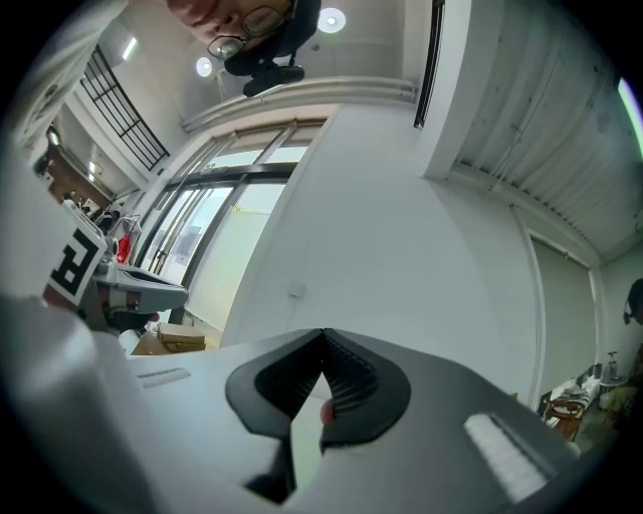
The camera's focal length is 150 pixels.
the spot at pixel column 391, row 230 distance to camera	0.94 metres
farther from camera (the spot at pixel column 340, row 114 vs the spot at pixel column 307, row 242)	the spot at pixel column 340, row 114
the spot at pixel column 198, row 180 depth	2.08 metres
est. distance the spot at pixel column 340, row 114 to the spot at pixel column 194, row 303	3.24 metres
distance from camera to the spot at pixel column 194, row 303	1.25 metres
